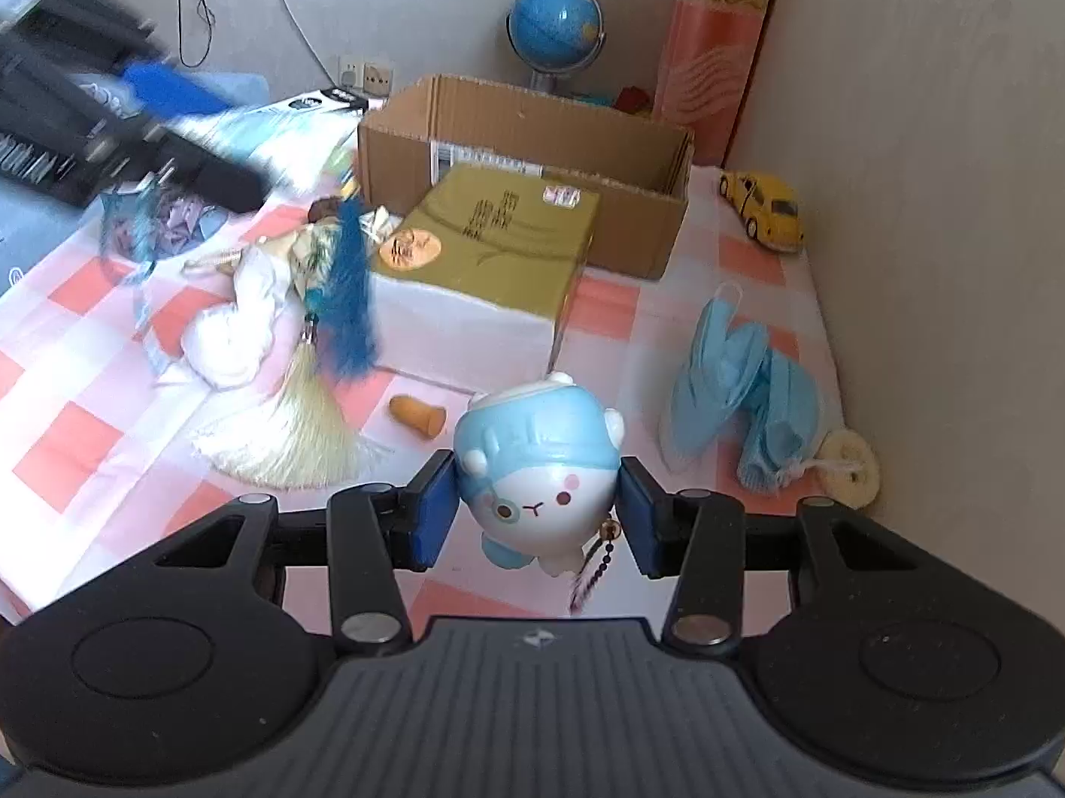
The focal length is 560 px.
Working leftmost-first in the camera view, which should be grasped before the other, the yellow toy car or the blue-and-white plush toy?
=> the blue-and-white plush toy
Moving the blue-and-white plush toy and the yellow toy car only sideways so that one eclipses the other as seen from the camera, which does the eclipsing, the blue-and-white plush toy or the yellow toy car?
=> the blue-and-white plush toy
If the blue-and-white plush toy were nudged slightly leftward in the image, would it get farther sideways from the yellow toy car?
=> yes
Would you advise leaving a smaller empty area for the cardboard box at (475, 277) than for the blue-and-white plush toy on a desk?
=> no
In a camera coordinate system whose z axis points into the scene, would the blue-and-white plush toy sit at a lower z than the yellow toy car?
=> yes
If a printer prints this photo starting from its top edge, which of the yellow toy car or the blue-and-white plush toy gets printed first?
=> the yellow toy car
